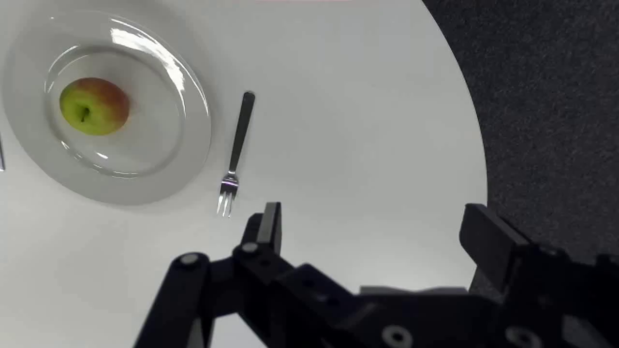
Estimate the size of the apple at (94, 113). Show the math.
True size ≈ 6.6 cm
Edge pixels: (94, 78), (94, 135)
Apparent size = 135 − 78 = 57 px
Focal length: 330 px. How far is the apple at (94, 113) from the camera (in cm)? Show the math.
Depth = focal length × true size / apparent size = 330 × 6.6 / 57 = 38.2 cm
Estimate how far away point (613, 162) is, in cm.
138.7
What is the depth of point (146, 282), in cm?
56.6
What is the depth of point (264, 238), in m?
0.123
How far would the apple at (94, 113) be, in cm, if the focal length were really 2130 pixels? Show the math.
Depth = focal length × true size / apparent size = 2130 × 6.6 / 57 = 246.6 cm
